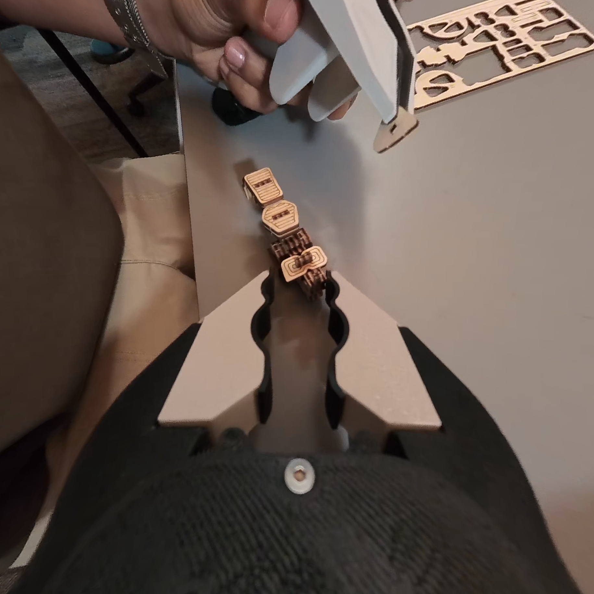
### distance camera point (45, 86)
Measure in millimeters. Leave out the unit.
1366

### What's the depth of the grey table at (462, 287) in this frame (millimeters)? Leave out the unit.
156

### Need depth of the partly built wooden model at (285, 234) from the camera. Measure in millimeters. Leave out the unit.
139

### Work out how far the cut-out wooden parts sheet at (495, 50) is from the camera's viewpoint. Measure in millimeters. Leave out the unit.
211

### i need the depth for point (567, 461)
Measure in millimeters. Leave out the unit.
125

